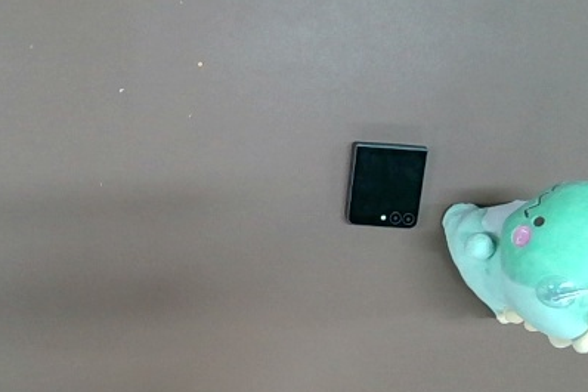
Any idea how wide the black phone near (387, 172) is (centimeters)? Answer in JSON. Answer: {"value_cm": 7.1}
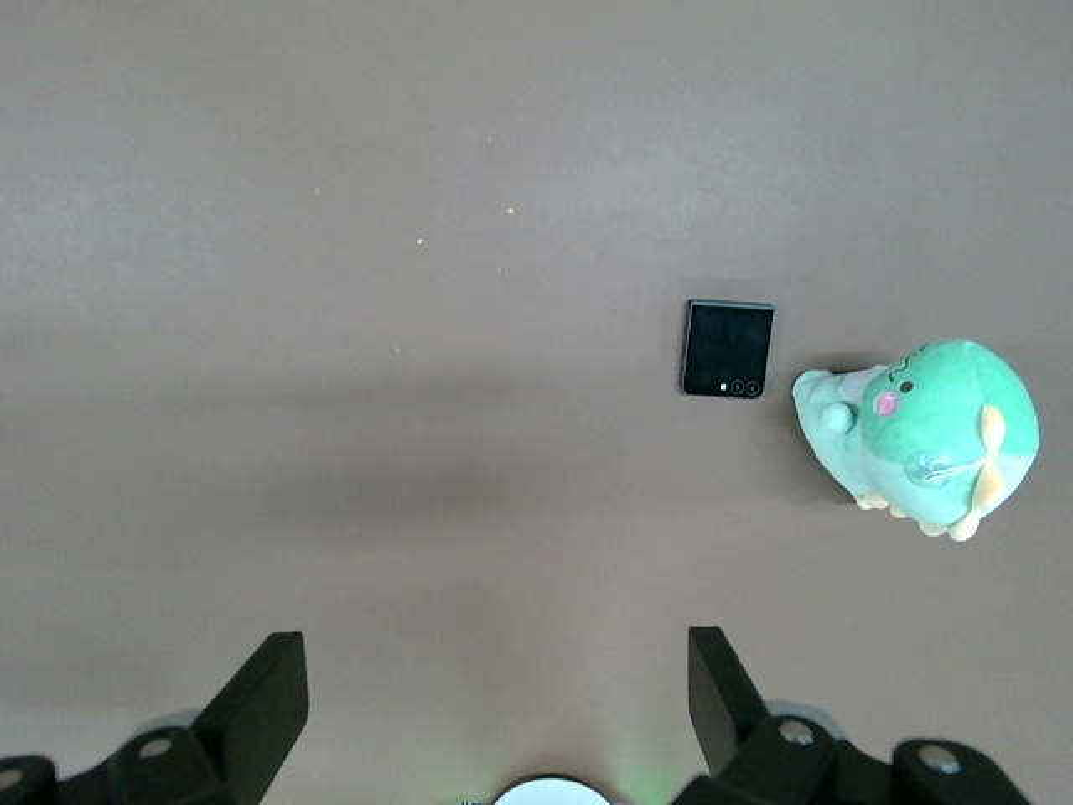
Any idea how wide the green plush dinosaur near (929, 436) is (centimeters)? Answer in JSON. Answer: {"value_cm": 15.3}
